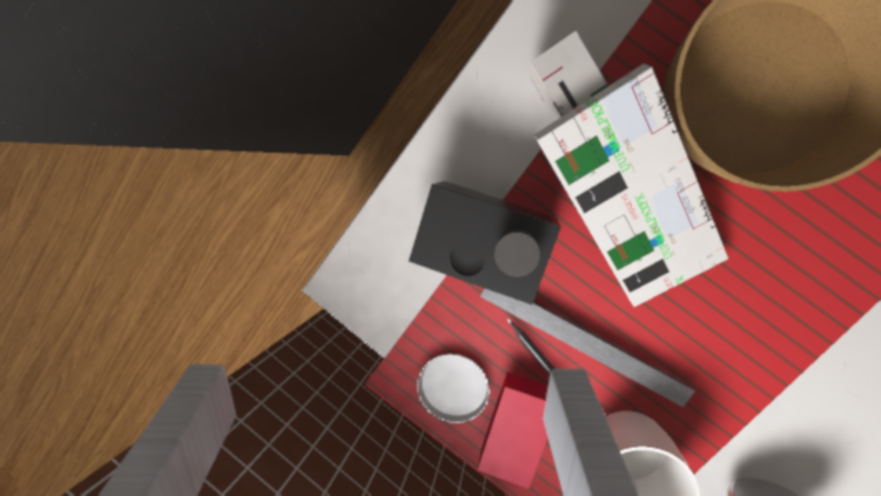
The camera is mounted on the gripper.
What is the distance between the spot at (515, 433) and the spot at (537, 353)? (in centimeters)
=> 9
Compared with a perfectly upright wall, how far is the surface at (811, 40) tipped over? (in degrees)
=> 90
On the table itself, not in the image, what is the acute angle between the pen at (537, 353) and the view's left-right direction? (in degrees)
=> 49
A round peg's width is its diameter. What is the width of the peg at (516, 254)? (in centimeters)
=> 4
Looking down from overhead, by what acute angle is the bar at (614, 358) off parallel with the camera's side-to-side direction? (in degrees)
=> 27
